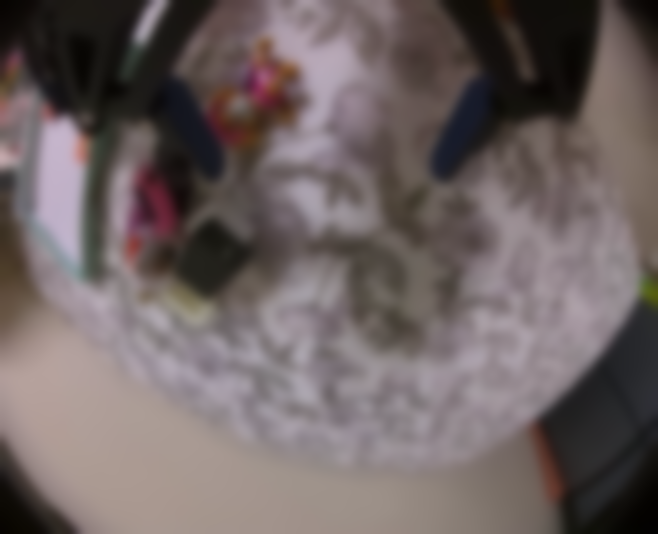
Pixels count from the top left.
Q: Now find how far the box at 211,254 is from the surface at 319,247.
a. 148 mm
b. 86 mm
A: b. 86 mm
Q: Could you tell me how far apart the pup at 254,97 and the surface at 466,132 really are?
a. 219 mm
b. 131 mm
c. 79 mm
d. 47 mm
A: b. 131 mm
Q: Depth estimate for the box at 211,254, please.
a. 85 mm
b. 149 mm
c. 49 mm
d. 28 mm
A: b. 149 mm
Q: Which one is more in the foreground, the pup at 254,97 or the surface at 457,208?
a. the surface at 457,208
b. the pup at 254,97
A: b. the pup at 254,97
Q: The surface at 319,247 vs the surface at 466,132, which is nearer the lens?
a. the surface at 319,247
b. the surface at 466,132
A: b. the surface at 466,132
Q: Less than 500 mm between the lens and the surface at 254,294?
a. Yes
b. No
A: a. Yes
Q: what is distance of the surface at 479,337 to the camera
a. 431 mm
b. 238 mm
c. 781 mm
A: b. 238 mm
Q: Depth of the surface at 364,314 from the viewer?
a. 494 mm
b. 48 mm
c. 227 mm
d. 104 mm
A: c. 227 mm
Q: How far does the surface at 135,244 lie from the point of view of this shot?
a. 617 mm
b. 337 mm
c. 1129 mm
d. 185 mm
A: d. 185 mm
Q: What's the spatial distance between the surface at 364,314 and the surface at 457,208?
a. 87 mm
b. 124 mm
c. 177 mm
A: b. 124 mm
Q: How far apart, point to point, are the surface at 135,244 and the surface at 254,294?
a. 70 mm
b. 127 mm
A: b. 127 mm
